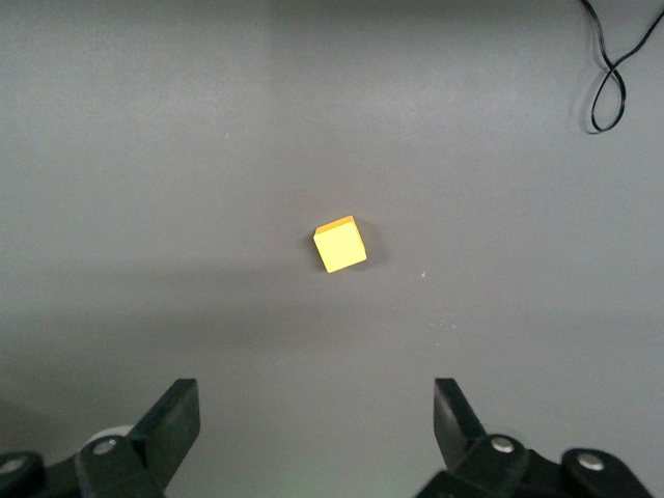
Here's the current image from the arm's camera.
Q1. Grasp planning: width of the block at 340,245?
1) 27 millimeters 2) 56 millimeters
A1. 2

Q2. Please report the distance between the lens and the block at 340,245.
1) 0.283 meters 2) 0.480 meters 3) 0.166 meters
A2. 2

